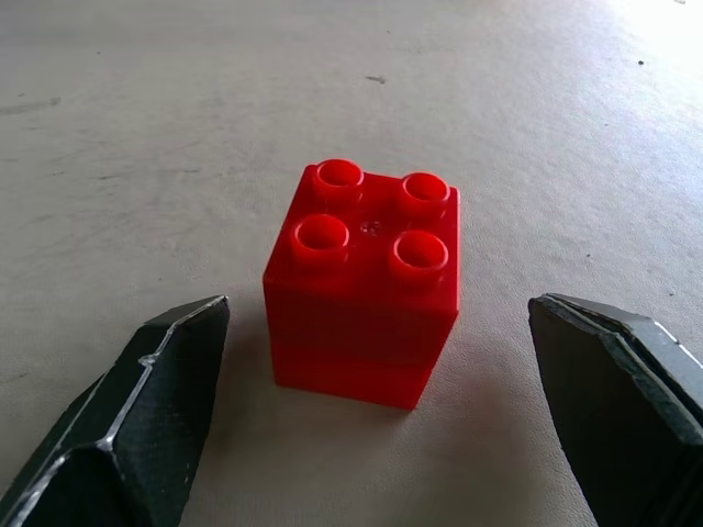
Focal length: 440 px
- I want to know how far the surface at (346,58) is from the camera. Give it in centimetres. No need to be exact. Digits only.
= 19
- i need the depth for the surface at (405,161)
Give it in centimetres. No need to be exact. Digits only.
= 15
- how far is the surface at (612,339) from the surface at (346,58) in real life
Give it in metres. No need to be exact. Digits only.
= 0.16
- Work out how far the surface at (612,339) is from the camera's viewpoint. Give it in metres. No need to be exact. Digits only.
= 0.07
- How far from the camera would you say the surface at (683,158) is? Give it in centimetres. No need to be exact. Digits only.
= 16
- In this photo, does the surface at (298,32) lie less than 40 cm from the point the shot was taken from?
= yes
